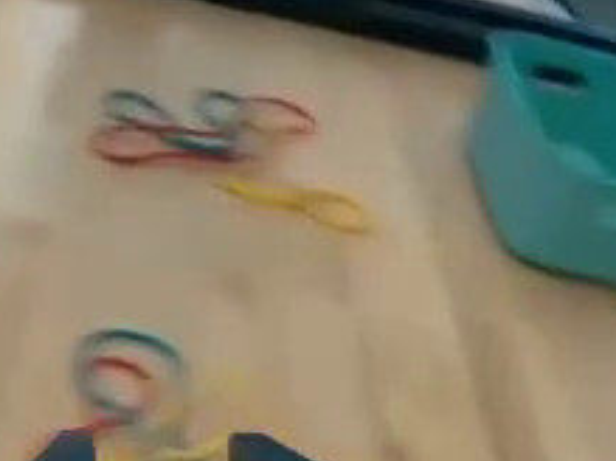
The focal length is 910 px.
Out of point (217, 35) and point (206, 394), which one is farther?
point (217, 35)

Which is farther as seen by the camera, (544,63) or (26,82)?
(544,63)

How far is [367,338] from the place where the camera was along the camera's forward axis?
407 millimetres

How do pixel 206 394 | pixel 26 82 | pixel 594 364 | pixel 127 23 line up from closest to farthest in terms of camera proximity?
pixel 206 394
pixel 594 364
pixel 26 82
pixel 127 23

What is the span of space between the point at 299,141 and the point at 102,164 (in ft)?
0.408

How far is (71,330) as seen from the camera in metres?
0.346

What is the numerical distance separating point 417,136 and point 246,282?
0.672 ft

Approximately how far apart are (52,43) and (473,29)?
1.018ft

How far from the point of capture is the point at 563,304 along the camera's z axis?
1.573 ft

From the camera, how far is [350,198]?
1.628ft

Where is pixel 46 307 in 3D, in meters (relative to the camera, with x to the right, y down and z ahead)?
(-0.103, 0.030, 0.351)

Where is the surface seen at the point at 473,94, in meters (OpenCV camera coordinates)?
(0.102, -0.087, 0.652)

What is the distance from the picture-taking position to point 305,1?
657 mm

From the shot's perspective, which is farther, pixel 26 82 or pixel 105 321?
pixel 26 82

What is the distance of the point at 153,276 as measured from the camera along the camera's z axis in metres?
0.391

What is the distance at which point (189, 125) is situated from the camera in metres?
0.503

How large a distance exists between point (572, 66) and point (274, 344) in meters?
0.308

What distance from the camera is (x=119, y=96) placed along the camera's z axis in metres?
0.504

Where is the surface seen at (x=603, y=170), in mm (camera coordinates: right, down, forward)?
(168, -33, 605)

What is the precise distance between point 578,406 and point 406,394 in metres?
0.080

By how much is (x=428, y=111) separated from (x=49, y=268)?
12.23 inches

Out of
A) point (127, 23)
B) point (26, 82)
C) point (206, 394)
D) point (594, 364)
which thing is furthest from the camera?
point (127, 23)

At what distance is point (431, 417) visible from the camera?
38.0cm
